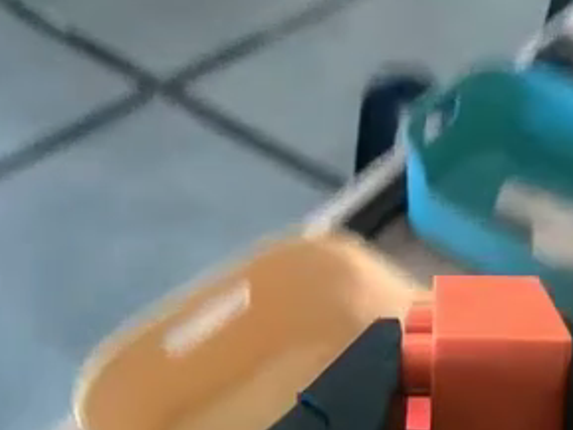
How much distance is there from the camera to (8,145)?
1878mm

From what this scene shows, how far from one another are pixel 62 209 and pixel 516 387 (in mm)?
1699

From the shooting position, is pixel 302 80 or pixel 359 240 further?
pixel 302 80

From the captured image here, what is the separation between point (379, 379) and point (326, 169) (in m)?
1.716

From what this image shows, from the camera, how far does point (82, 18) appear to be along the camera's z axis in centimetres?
240.5

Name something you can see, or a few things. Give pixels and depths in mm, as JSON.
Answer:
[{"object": "red-orange block", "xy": [492, 399], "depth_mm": 81}]

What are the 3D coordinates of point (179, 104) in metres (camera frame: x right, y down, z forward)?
(-0.304, -0.328, 2.027)

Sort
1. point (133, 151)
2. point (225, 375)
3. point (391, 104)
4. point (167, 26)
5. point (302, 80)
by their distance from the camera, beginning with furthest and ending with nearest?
point (167, 26)
point (302, 80)
point (133, 151)
point (391, 104)
point (225, 375)

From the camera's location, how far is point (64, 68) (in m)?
2.171

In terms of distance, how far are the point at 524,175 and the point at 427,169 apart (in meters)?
0.089

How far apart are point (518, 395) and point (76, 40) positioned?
239.6 centimetres

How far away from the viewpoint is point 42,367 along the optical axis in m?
1.348

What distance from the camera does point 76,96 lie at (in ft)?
6.723

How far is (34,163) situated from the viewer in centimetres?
181.9

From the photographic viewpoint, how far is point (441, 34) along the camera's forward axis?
238.8 cm

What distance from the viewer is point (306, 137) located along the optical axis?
189.8 centimetres

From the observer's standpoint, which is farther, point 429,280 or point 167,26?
point 167,26

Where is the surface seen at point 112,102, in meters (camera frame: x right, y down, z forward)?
(-0.494, -0.328, 2.033)
